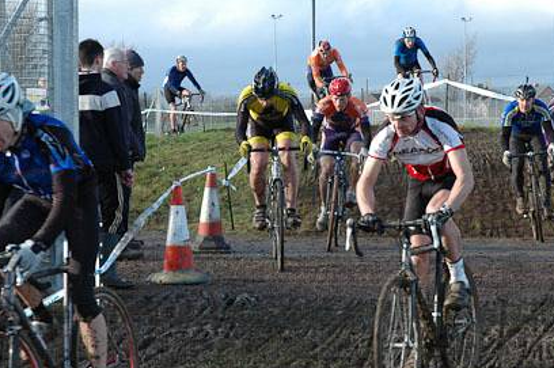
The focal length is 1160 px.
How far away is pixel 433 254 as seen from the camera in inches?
328

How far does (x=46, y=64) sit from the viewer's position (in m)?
10.7

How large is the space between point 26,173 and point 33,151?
13cm

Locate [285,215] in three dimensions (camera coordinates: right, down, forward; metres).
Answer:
(0.10, 0.36, 13.40)

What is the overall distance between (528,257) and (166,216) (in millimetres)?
7700

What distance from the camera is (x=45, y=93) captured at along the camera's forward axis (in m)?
10.7

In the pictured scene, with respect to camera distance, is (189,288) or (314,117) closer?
(189,288)

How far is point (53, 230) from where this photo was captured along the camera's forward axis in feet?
19.1

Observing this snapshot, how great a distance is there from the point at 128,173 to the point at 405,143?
401 centimetres

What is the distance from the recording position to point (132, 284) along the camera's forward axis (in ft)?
38.8

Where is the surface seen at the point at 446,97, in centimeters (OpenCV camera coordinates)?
(558, -287, 3818)

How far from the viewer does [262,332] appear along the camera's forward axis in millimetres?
9767

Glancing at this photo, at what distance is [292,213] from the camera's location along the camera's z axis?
13.5 m

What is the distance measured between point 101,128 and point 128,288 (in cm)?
167

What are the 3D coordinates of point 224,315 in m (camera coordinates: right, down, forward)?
(-0.47, 1.19, 10.44)

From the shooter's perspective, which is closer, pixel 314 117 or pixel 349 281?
pixel 349 281

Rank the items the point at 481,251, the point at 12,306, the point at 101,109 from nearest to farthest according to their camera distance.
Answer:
the point at 12,306, the point at 101,109, the point at 481,251

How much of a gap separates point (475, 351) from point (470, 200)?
41.3 ft

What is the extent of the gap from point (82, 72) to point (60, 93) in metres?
0.65

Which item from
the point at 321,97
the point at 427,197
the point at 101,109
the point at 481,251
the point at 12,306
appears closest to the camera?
the point at 12,306

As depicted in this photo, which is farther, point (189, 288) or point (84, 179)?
point (189, 288)

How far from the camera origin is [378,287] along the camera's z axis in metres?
12.3

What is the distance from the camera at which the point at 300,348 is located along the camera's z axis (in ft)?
29.9
